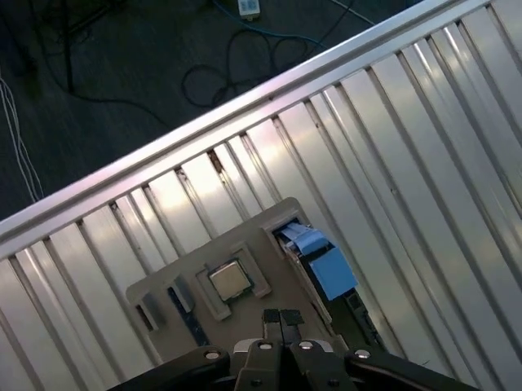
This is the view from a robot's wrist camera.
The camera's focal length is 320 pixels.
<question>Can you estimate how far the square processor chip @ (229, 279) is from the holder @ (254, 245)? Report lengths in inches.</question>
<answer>About 1.7 in.</answer>
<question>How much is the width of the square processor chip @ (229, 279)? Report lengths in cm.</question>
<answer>About 3.4 cm across.</answer>
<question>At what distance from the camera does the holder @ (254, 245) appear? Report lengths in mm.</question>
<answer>I'd say 340 mm.</answer>
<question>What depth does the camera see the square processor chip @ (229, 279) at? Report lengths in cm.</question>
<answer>The camera is 32.7 cm from the square processor chip @ (229, 279).</answer>
